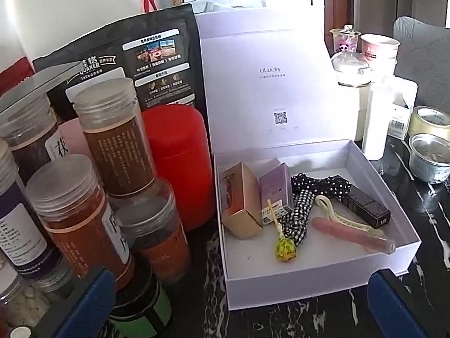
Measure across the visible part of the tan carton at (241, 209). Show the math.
Physical size ≈ 10.6 cm
Opposite edges: (238, 163), (243, 239)
Size in the image = √((243 − 238)² + (239 − 163)²) = 76 px
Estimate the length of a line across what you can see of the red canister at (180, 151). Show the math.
Physical size ≈ 16.5 cm
Opposite edges: (169, 104), (199, 227)
Size in the image = √((199 − 169)² + (227 − 104)²) = 127 px
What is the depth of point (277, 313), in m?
0.31
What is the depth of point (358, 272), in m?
0.30
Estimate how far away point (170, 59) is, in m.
0.40
